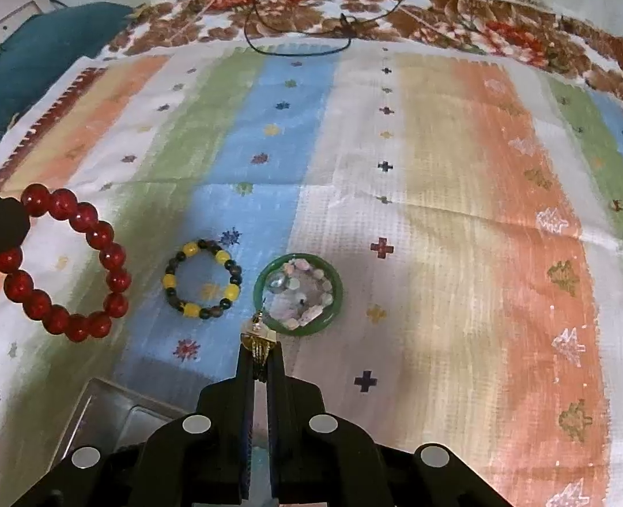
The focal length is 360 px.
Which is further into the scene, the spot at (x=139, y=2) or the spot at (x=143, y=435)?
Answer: spot at (x=139, y=2)
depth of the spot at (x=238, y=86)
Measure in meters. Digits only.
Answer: 0.501
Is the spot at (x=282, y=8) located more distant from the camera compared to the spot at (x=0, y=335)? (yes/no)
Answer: Yes.
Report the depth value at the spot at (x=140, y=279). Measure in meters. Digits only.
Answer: 0.306
